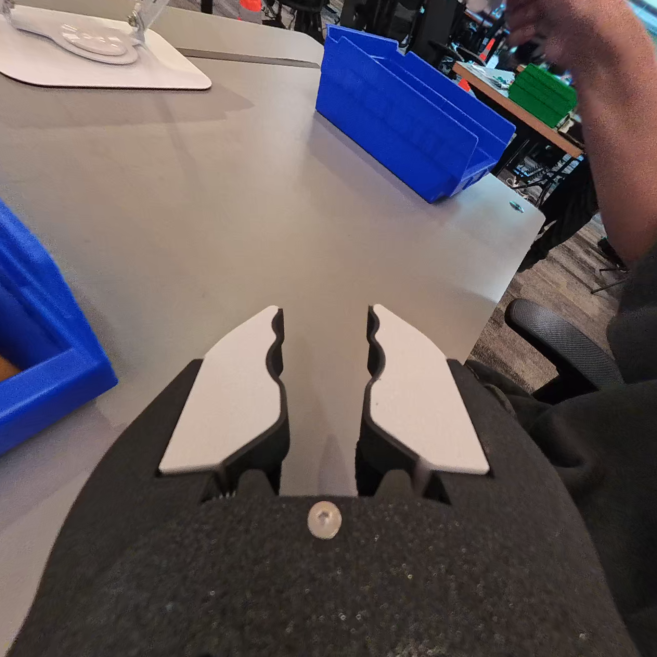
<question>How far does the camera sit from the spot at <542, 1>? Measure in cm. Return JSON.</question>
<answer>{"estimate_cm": 30.2}</answer>
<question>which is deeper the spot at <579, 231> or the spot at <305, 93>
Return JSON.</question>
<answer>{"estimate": "spot at <579, 231>"}</answer>
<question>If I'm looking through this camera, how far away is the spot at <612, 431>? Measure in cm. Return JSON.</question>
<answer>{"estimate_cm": 25.6}</answer>
